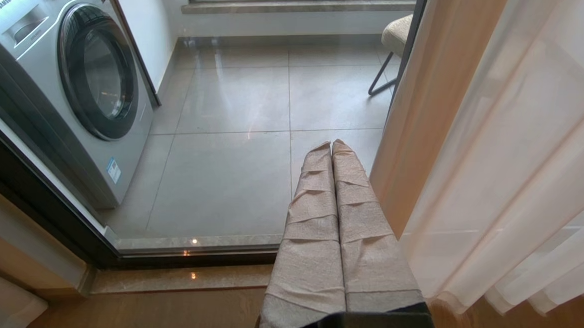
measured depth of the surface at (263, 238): 123.6 centimetres
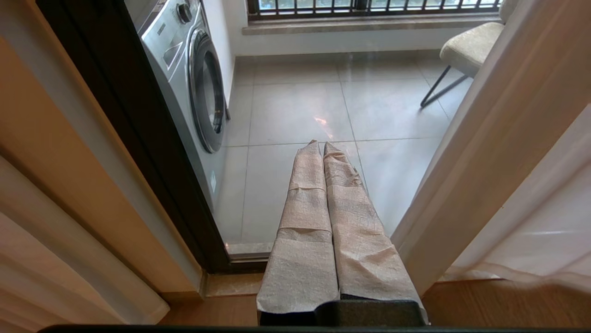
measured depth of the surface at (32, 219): 58.9 centimetres
